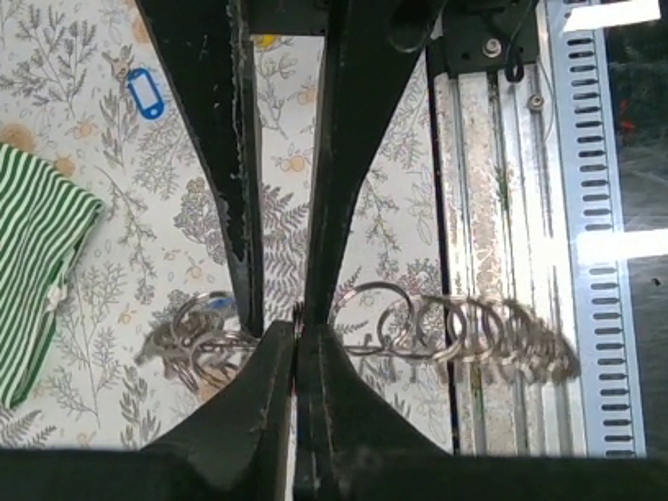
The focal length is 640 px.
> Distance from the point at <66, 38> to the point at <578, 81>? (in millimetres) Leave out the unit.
438
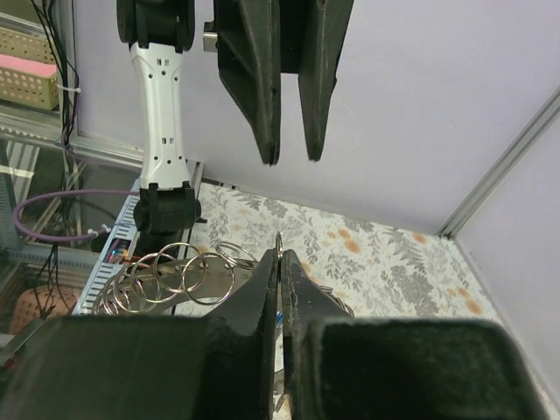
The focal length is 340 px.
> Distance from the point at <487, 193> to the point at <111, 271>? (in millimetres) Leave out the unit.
910
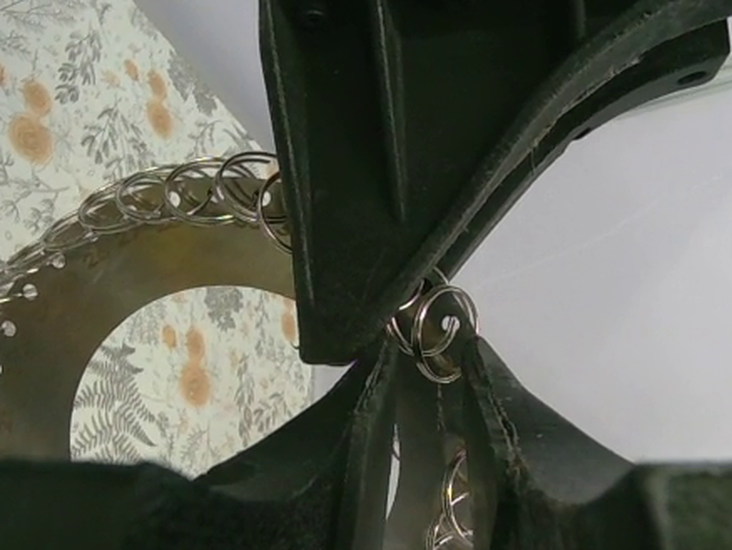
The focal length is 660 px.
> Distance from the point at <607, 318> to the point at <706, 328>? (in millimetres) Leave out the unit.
115
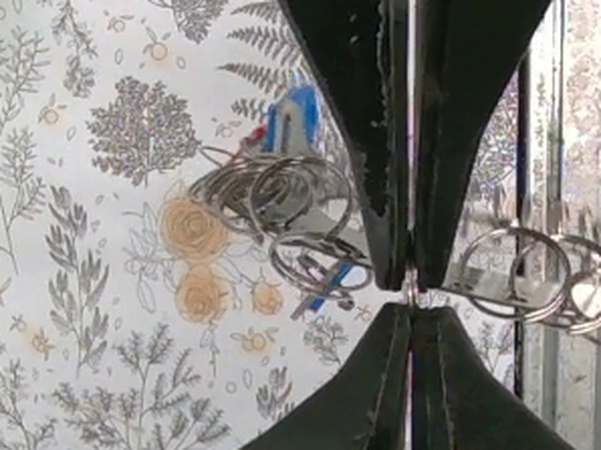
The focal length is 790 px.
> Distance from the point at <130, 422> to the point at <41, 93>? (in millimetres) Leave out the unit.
195
